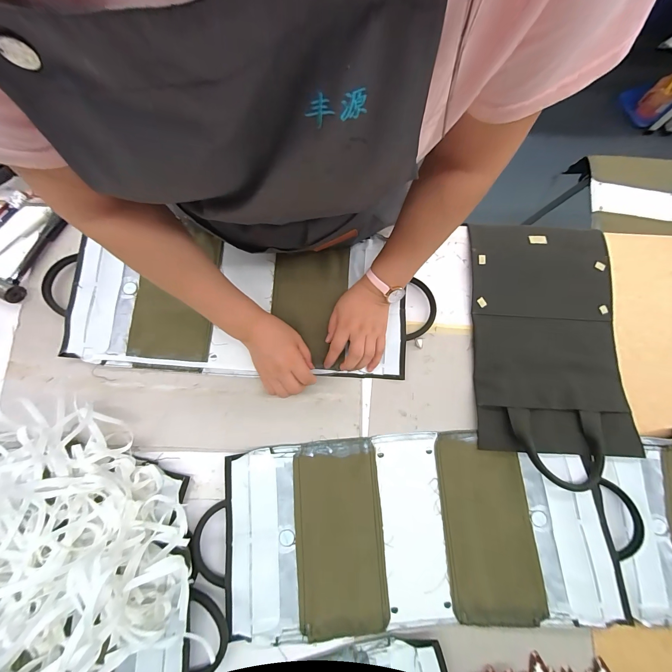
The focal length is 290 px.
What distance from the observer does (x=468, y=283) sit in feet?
1.615

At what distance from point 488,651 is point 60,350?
0.746 meters

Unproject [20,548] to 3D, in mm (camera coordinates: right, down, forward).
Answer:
(-398, 268, 370)

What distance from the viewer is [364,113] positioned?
18.6 centimetres

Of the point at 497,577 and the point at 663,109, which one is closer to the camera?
the point at 497,577

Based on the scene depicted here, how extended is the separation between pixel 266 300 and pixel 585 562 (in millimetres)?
585

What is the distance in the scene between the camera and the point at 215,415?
44.5 centimetres

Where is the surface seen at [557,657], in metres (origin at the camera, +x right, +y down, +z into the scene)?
(0.300, 0.437, 0.399)

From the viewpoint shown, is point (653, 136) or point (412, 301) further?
point (653, 136)

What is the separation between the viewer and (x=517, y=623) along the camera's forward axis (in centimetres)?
39.4

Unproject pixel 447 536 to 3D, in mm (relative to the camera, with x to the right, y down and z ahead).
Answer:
(161, 289, 423)

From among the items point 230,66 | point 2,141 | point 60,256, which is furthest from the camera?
point 60,256

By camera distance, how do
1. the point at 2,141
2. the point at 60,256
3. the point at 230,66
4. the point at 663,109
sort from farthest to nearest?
the point at 663,109
the point at 60,256
the point at 2,141
the point at 230,66

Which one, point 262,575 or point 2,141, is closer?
point 2,141

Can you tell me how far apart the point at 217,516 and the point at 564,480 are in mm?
494

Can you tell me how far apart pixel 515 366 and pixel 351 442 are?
0.283 meters

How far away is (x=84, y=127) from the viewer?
0.561 ft

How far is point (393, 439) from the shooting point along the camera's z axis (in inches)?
17.53

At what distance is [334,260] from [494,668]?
0.617m

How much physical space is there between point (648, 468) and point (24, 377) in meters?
0.937

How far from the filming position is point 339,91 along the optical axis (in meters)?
0.171

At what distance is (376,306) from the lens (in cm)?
44.0

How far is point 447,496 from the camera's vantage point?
0.433 meters
